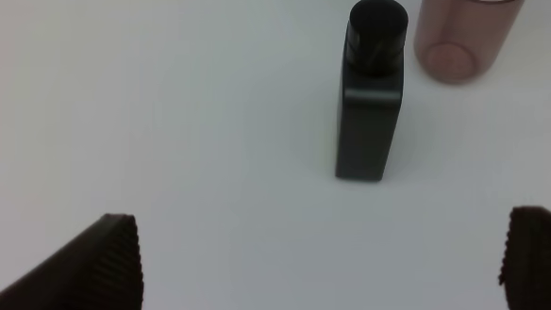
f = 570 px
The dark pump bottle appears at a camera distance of 31 cm.
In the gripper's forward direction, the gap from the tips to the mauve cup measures 25 cm.
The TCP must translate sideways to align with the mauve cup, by 10 cm right.
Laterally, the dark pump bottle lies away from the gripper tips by 3 cm right.
